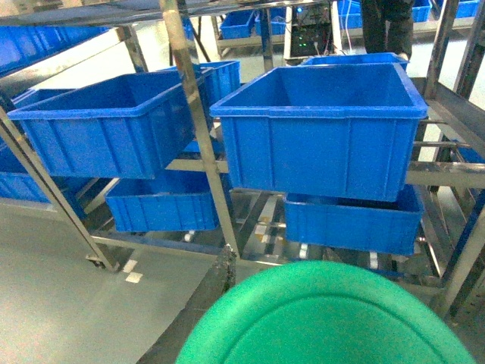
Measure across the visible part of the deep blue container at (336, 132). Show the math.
Actual size ≈ 32.9 cm
Edges: (223, 132), (415, 132)
Size in pixels = 415 - 223 = 192 px
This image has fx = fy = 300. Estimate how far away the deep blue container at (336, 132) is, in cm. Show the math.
Depth = focal length * actual size / size in pixels = 300 * 32.9 / 192 = 51.4 cm
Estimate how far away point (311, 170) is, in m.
0.557
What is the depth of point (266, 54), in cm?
128.1
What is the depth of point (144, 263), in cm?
143.5
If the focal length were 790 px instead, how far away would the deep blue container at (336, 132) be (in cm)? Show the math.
Depth = focal length * actual size / size in pixels = 790 * 32.9 / 192 = 135.4 cm
